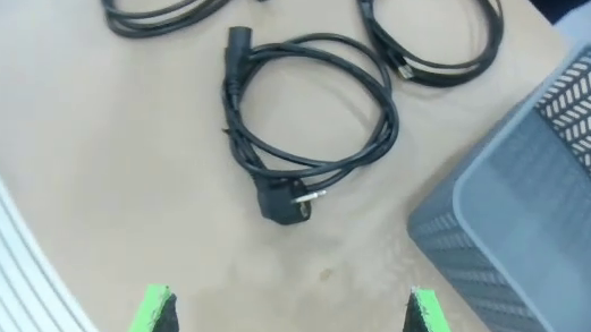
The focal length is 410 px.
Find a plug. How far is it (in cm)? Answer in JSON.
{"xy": [284, 199], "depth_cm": 32.2}
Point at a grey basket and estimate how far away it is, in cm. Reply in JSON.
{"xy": [556, 228], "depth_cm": 37.8}
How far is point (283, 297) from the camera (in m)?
0.337
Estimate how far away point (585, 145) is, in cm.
37.3
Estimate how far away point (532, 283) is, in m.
0.362
